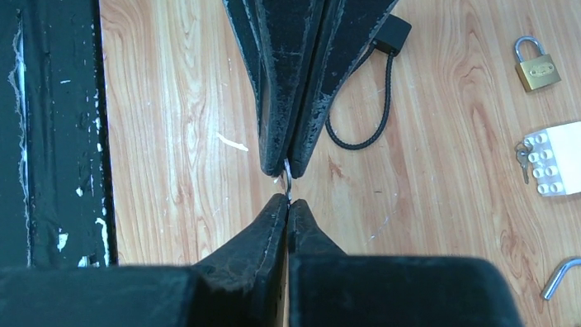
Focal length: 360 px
The small brass padlock at x=536, y=70 measures 4 cm across.
